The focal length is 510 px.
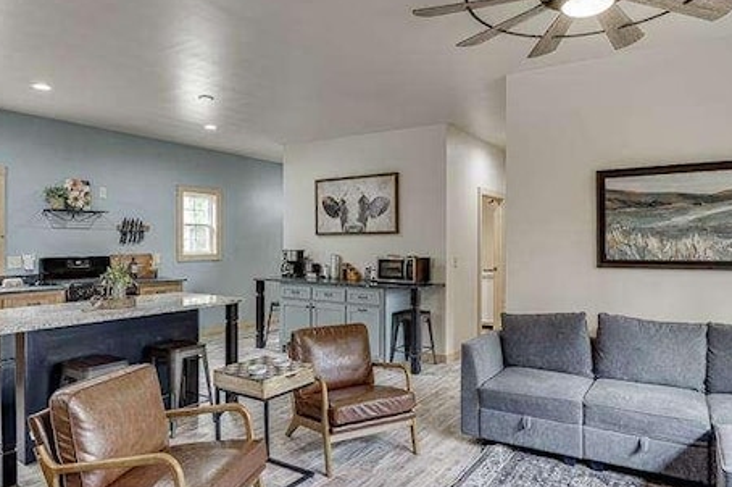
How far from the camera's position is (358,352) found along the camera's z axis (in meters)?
3.71

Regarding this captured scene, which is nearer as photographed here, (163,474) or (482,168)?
(163,474)

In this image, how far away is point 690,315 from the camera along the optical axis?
3.65 metres

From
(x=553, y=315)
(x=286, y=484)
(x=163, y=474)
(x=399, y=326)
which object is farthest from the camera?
(x=399, y=326)

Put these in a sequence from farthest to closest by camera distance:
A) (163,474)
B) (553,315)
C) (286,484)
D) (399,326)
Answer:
(399,326)
(553,315)
(286,484)
(163,474)

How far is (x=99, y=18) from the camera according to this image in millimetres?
3168

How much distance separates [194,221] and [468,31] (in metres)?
5.30

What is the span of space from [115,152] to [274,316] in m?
3.50

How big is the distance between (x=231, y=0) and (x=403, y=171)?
3.43 meters

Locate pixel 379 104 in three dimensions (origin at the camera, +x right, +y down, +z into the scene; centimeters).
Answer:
(13, -138, 507)

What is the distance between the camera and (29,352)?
3294 mm

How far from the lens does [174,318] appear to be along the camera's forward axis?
4.24m

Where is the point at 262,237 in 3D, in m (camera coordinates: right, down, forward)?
(-1.73, -0.10, 8.53)

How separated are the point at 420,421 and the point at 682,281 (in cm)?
220

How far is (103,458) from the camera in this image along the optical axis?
2.15 meters

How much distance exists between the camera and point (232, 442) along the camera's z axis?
2568 mm

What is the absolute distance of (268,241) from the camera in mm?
8659

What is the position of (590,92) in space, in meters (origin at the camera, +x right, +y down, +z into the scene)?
(1.76, -1.18, 4.01)

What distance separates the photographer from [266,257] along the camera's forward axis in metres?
8.64

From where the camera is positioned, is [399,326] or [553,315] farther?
[399,326]

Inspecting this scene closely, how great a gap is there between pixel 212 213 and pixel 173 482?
234 inches

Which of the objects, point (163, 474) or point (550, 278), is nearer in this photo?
point (163, 474)

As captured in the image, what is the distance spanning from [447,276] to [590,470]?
2885 millimetres
